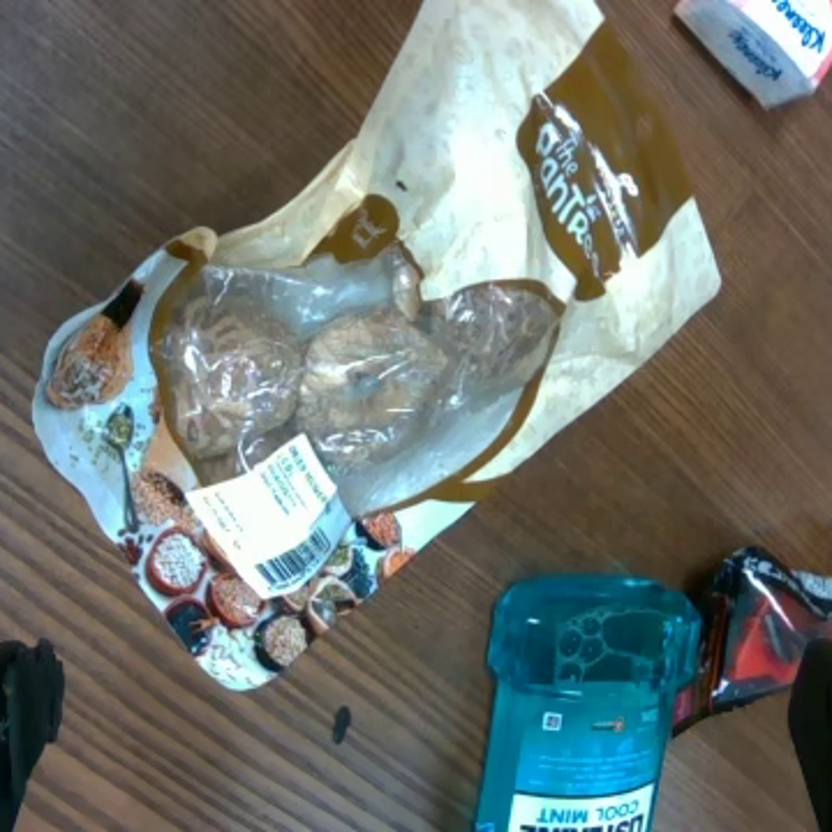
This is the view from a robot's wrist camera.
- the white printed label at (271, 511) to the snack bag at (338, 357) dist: 4.9 centimeters.
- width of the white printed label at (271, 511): 3.7 centimeters.
